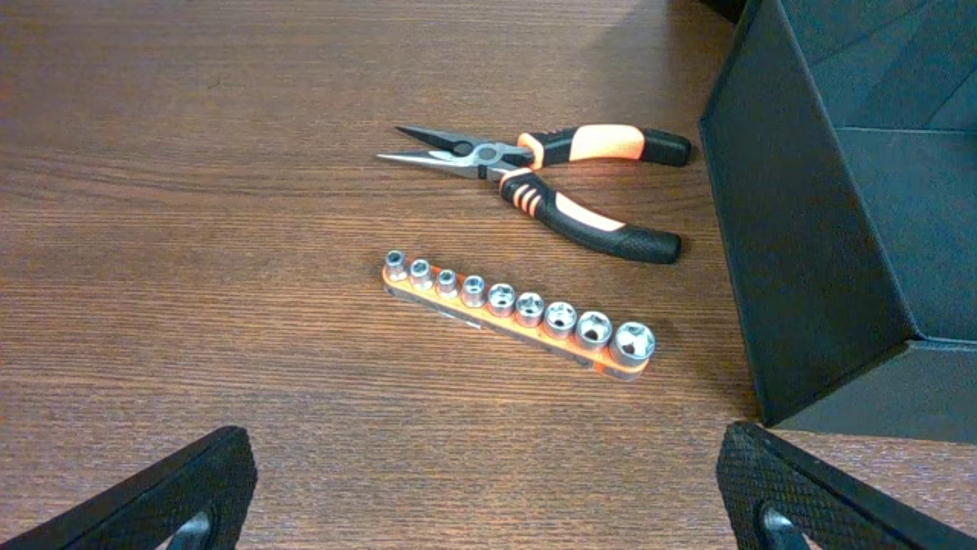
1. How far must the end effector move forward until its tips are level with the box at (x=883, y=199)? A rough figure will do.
about 17 centimetres
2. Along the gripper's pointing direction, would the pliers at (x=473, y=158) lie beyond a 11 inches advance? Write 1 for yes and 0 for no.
0
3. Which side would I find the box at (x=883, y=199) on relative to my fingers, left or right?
right
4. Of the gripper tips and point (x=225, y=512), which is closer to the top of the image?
the gripper tips
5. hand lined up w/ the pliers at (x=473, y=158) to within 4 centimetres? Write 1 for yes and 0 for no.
1
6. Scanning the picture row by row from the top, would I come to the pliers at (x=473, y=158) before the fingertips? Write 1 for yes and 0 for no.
1
